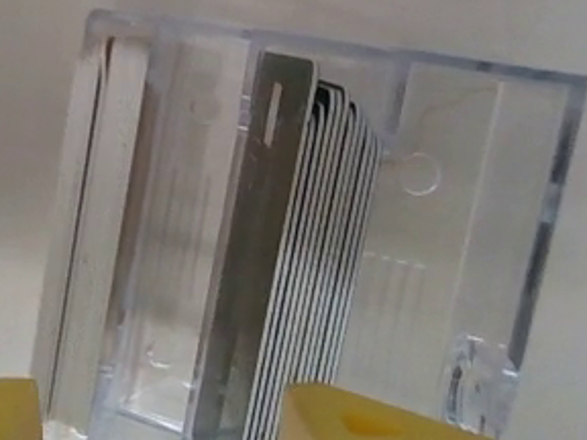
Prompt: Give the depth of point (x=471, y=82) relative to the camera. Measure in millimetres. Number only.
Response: 201

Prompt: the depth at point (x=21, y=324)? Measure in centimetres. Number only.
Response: 23.2

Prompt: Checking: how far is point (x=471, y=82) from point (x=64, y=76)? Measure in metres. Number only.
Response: 0.108

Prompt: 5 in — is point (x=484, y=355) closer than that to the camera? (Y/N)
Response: N

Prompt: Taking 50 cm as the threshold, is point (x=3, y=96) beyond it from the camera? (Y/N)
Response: N

